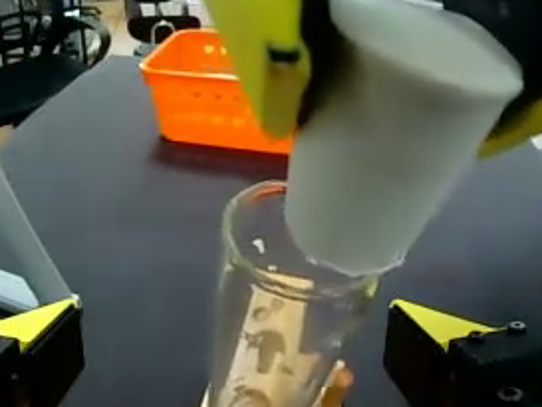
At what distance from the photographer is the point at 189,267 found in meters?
0.318

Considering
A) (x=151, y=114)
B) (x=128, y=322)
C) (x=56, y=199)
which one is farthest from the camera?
(x=151, y=114)

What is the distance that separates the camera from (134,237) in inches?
13.21

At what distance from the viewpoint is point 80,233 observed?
33.1 centimetres

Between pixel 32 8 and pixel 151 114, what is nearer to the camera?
pixel 151 114

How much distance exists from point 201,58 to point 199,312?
353 millimetres

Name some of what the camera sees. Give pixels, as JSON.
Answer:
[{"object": "white stopper", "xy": [392, 130]}]

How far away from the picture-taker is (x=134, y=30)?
1606 mm

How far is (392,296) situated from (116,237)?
22.6cm

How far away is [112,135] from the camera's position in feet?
1.500

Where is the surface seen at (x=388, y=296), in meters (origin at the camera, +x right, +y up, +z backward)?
(0.090, -0.072, -0.310)

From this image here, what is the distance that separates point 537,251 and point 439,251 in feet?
0.369

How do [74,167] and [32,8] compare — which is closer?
[74,167]

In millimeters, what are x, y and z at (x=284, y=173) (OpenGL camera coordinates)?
(14, 30, -424)

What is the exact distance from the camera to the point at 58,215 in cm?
34.5

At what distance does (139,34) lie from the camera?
5.305 feet

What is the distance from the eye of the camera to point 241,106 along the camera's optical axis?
16.04 inches

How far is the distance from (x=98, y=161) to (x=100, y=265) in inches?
5.86
